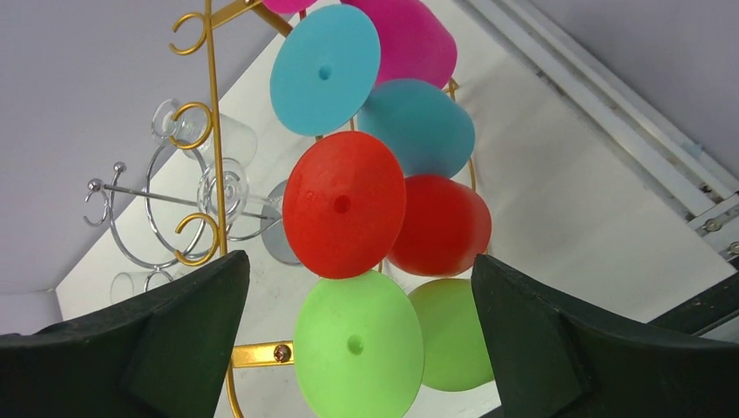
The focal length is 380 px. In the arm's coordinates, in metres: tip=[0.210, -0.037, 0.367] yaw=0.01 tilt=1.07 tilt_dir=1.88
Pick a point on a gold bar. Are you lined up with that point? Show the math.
Gold bar: at (265, 354)
Going straight down, the gripper lands at: (389, 255)
Error right in the image ≈ -0.078 m
Error up in the image ≈ -0.054 m
Image right, in the arm's axes = (cos(yaw), sin(yaw)) = (cos(0.01), sin(0.01)) = (1.000, 0.010)
Image up, in the arm's axes = (-sin(yaw), cos(yaw)) = (-0.010, 1.000)
Move = error right × image right + error up × image up = -0.078 × (1.000, 0.010) + (-0.054) × (-0.010, 1.000) = (-0.077, -0.055) m
New position = tip + move = (0.210, -0.037) + (-0.077, -0.055) = (0.133, -0.092) m
Distance to move = √((-0.077)² + (-0.055)²) = 0.095 m
Lined up (within 0.02 m)? 0.095 ≥ 0.02, so no
